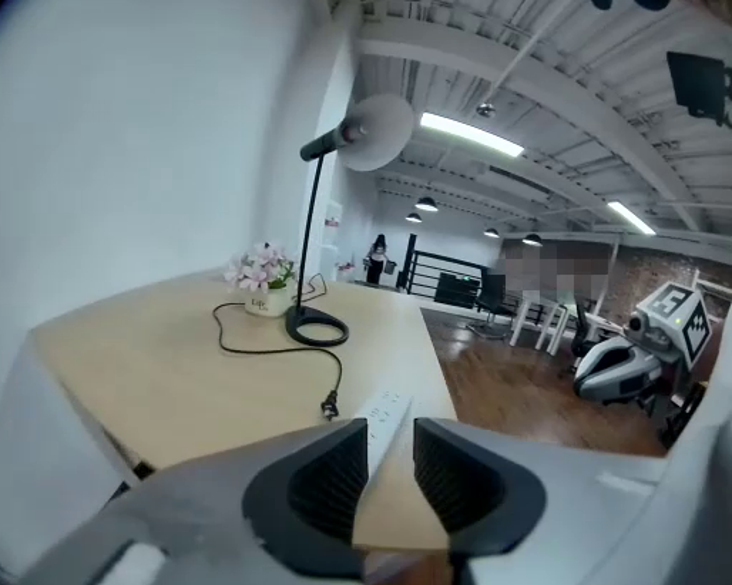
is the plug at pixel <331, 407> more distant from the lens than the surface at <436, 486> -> Yes.
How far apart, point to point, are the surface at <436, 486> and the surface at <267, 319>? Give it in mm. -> 554 mm.
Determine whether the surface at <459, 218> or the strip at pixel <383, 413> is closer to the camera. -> The strip at pixel <383, 413>.
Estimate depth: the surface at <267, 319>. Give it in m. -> 0.541 m.
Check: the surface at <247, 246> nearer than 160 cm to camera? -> Yes.
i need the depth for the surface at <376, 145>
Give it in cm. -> 39.4 cm.
